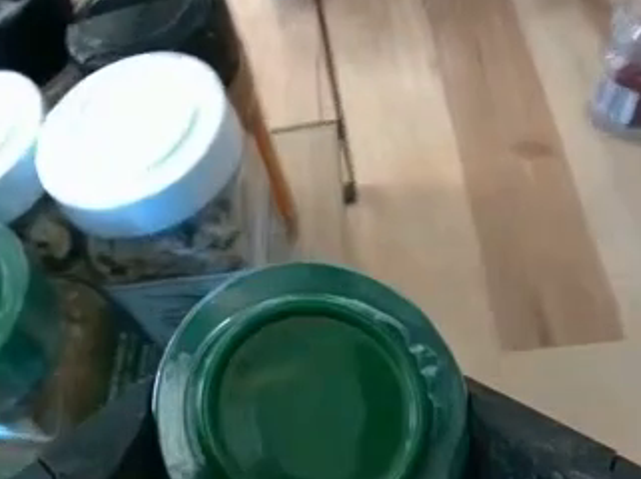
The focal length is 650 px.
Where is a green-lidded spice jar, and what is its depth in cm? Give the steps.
Pixel: (310, 418)
Edge pixels: (156, 421), (466, 421)
Size in the image = 466 - 156 = 310 px
Physical size ≈ 4.2 cm
Depth = focal length * physical size / size in the image = 650 * 4.2 / 310 = 8.8 cm
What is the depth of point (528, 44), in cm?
32.2
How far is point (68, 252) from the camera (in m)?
0.154
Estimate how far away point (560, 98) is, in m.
0.300
